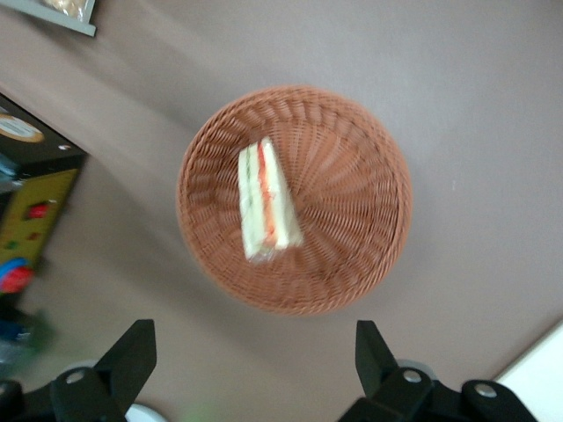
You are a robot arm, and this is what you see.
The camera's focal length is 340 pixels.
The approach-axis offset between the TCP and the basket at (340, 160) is twenty-nine centimetres.
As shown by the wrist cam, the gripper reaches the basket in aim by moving up.
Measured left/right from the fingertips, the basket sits nine centimetres right.
